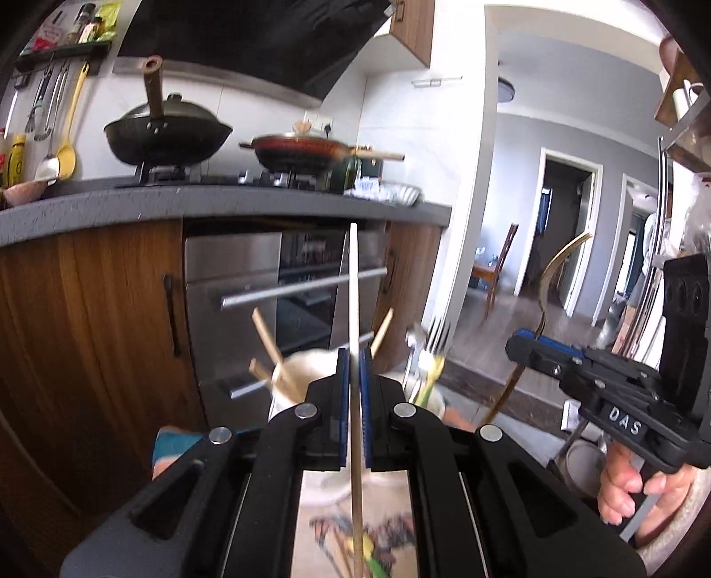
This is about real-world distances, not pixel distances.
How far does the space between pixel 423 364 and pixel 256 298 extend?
323 millimetres

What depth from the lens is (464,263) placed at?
1169 millimetres

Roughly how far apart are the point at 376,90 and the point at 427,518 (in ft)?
5.230

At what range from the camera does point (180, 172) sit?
54.7cm

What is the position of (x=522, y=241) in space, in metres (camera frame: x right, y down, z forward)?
(2.202, -0.648, 2.999)

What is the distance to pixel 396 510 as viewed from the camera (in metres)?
0.224

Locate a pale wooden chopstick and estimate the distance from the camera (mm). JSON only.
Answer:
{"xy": [353, 284], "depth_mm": 147}

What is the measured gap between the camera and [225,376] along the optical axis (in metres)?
0.513

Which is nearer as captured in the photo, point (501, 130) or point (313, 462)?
point (313, 462)

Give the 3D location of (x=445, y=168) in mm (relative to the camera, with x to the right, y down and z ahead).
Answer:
(406, -533, 1052)

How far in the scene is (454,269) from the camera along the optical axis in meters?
1.118

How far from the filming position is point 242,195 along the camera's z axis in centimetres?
39.5

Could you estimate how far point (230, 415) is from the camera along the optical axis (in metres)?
0.545

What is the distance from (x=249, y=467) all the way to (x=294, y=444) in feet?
0.055

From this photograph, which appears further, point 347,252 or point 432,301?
point 432,301

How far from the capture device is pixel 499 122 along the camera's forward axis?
9.111 feet

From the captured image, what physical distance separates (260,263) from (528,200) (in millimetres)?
3537

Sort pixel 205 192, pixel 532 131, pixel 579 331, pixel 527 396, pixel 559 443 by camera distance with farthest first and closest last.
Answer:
pixel 532 131 → pixel 579 331 → pixel 527 396 → pixel 559 443 → pixel 205 192

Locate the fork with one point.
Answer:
(546, 276)
